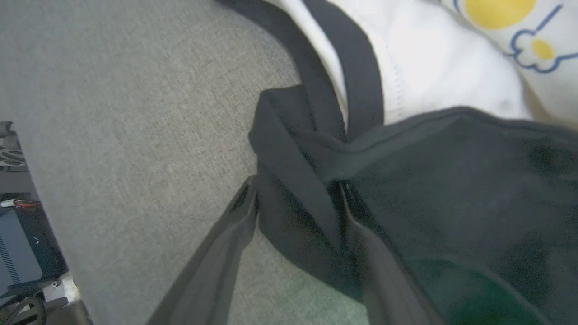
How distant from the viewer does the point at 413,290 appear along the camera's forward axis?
57 millimetres

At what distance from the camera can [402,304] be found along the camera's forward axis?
0.056 m
